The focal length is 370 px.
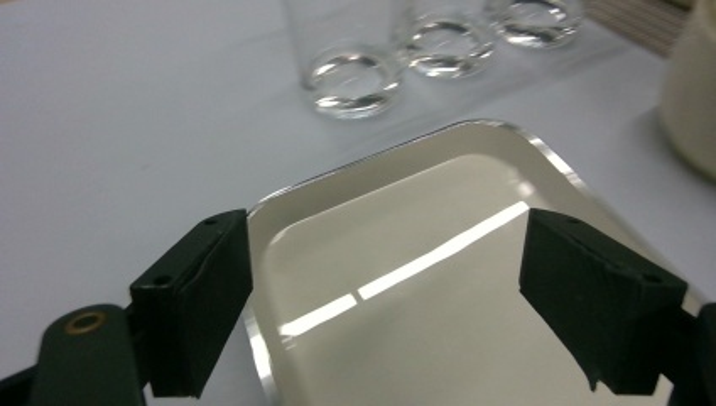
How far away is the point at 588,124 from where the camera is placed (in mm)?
217

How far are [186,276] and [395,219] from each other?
0.409 ft

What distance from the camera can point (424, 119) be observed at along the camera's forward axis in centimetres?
22.4

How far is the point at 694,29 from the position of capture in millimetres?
165

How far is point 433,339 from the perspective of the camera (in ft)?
0.485

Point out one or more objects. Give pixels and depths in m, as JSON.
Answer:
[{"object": "metal tray", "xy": [406, 246], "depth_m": 0.171}]

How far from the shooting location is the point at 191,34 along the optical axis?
0.928ft

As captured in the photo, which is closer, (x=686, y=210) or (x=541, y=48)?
(x=686, y=210)

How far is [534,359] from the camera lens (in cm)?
14.2

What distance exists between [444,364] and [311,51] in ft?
0.720

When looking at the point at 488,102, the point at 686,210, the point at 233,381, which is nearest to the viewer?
the point at 233,381

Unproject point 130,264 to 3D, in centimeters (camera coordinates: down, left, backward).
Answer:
(3.0, 11.0, -17.6)

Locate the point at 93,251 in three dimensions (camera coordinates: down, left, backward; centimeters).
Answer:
(2.4, 13.2, -18.1)

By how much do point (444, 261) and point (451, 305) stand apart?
2.0 centimetres

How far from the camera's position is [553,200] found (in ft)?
0.590

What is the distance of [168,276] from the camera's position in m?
0.065

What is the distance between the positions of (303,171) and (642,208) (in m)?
0.176

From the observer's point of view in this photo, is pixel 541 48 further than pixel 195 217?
Yes
